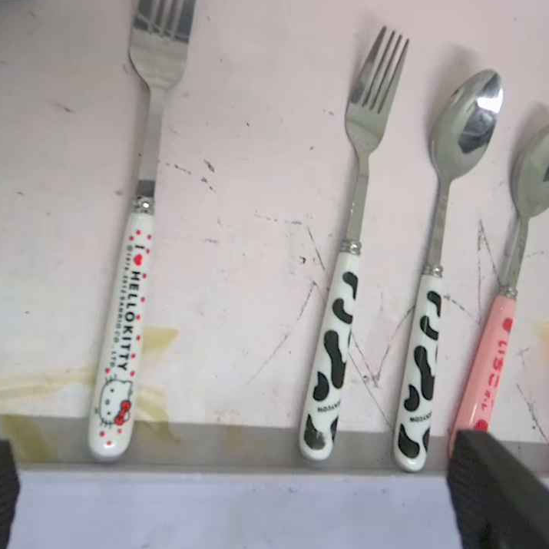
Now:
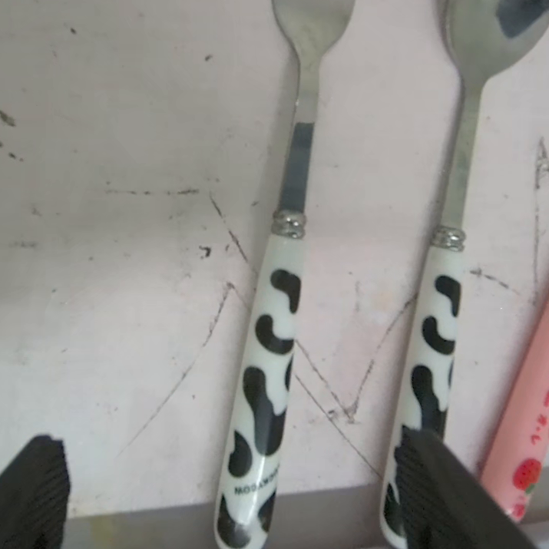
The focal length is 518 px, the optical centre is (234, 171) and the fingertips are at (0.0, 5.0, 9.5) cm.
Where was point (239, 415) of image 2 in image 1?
[321, 362]
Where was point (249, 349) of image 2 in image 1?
[327, 320]
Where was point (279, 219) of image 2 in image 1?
[346, 243]
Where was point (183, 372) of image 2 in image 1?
[285, 335]
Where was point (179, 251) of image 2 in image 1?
[289, 257]
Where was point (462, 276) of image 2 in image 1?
[441, 294]
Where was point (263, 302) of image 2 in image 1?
[337, 291]
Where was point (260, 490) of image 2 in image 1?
[332, 411]
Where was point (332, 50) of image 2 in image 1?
[374, 152]
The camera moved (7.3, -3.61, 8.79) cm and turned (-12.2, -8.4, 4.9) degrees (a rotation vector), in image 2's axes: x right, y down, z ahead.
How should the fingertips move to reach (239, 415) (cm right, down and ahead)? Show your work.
Match in image 1: (321, 362)
Lens distortion: small
Corrected for the turn = (321, 362) rotated by (12.2, 8.4, -4.9) degrees = (406, 238)
Shift in y = 238 − 415 = -177 px
Pixels from centre = 238 − 171 = 67 px
Depth = (focal length × move down − pixels from centre × move ahead) ÷ shift = (518 × (-3.61) − 67 × 8.79) ÷ (-177) = (-1869.98 − 588.93) ÷ (-177) = -2458.91 ÷ (-177) = 13.9 cm
Right of the camera ≈ 0.2 cm
Down from the camera ≈ 6.1 cm
From the fingertips = (right, down, depth) − fingertips = (0.2, 6.1, 13.9) − (0.0, 5.0, 9.5) = (0.2, 1.1, 4.4) cm
If I closed now, would that point be between the fingertips? no
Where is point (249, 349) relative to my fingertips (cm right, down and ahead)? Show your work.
Match in image 1: (327, 320)
Lens distortion: small
Corrected for the turn = (327, 320) rotated by (12.2, 8.4, -4.9) degrees = (411, 198)
Shift in x = 411 − 249 = 162 px
Pixels from centre = 411 − 234 = 177 px
Depth = (focal length × move right − pixels from centre × move ahead) ÷ shift = (518 × 7.3 − 177 × 8.79) ÷ 162 = (3781.4 − 1555.83) ÷ 162 = 2225.57 ÷ 162 = 13.7 cm
Right of the camera ≈ 0.4 cm
Down from the camera ≈ 4.4 cm
From the fingertips = (right, down, depth) − fingertips = (0.4, 4.4, 13.7) − (0.0, 5.0, 9.5) = (0.4, -0.6, 4.2) cm
If I closed now, would that point be between the fingertips? no
